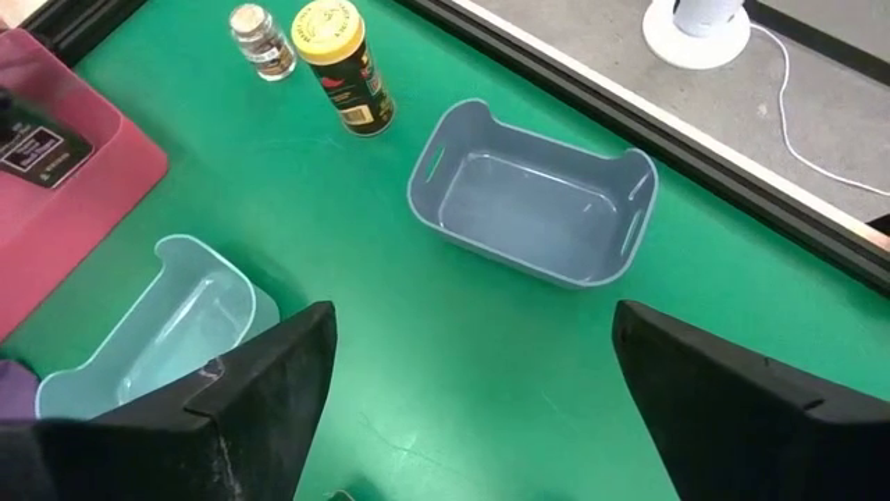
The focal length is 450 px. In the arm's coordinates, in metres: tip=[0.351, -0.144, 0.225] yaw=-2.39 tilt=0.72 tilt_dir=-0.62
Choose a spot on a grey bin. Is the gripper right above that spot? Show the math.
Grey bin: pixel (543, 203)
Where the gripper would land: (514, 381)
Gap right in the picture: about 0.030 m
Gap up in the picture: about 0.135 m
Picture right, in the arm's axes = (cos(yaw), sin(yaw)) = (cos(-2.39), sin(-2.39)) = (-0.731, -0.683)
Picture up, in the arm's axes = (-sin(yaw), cos(yaw)) = (0.683, -0.731)
Move = gap right * picture right + gap up * picture up = 0.030 * (-0.731, -0.683) + 0.135 * (0.683, -0.731) = (0.070, -0.119) m
Target = tip + move = (0.351, -0.144) + (0.070, -0.119) = (0.421, -0.263) m
Distance to move = sqrt(0.070^2 + (-0.119)^2) = 0.138 m
Lined up (within 0.02 m)? 0.138 >= 0.02, so no
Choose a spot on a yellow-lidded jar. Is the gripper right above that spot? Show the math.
Yellow-lidded jar: pixel (328, 22)
Where the gripper would land: (514, 381)
Gap right in the picture: about -0.110 m
Gap up in the picture: about 0.230 m
Picture right, in the arm's axes = (cos(yaw), sin(yaw)) = (cos(-2.39), sin(-2.39)) = (-0.731, -0.683)
Picture up, in the arm's axes = (-sin(yaw), cos(yaw)) = (0.683, -0.731)
Move = gap right * picture right + gap up * picture up = -0.110 * (-0.731, -0.683) + 0.230 * (0.683, -0.731) = (0.237, -0.093) m
Target = tip + move = (0.351, -0.144) + (0.237, -0.093) = (0.588, -0.237) m
Distance to move = sqrt(0.237^2 + (-0.093)^2) = 0.255 m
Lined up (within 0.02 m)? 0.255 >= 0.02, so no
